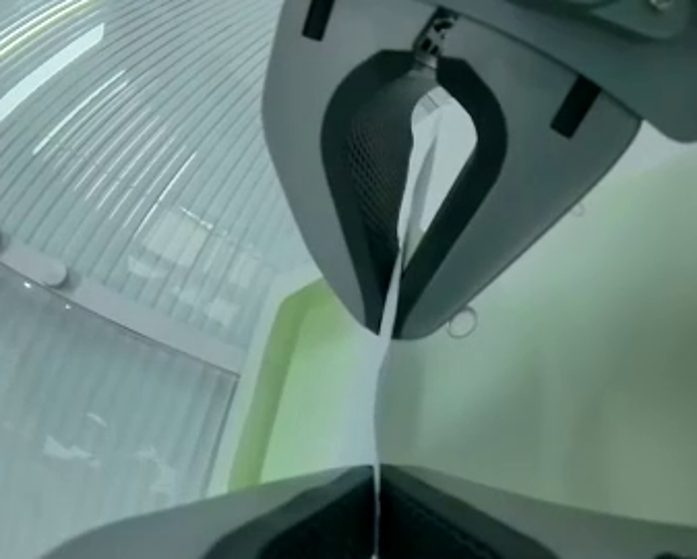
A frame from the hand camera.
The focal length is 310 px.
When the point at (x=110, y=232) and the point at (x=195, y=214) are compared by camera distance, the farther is the point at (x=195, y=214).
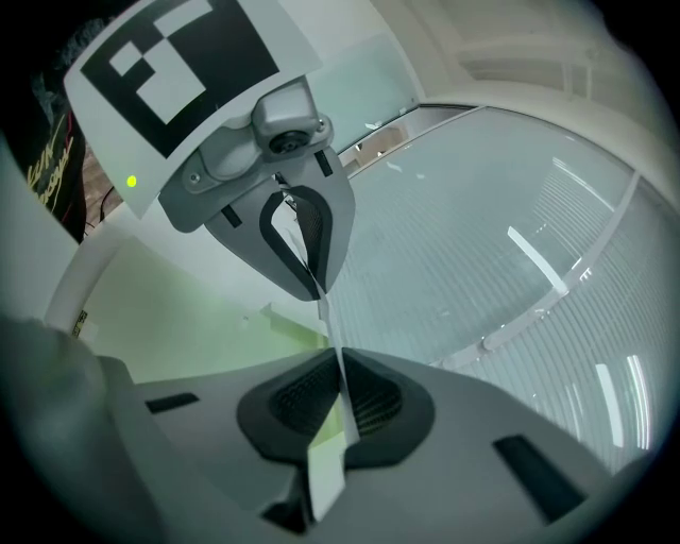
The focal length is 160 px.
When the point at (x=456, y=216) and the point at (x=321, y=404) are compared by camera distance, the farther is the point at (x=456, y=216).
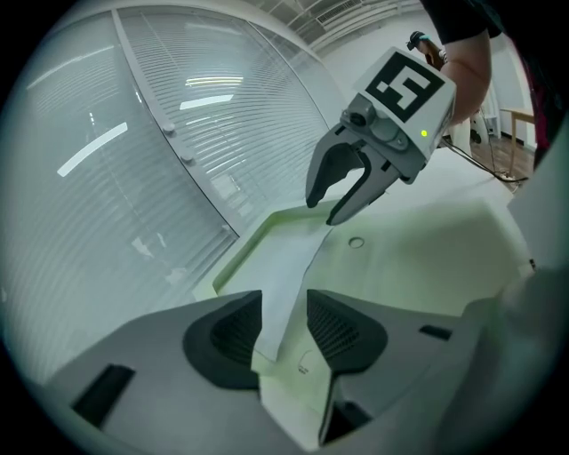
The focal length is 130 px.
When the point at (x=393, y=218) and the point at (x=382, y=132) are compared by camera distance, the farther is the point at (x=393, y=218).
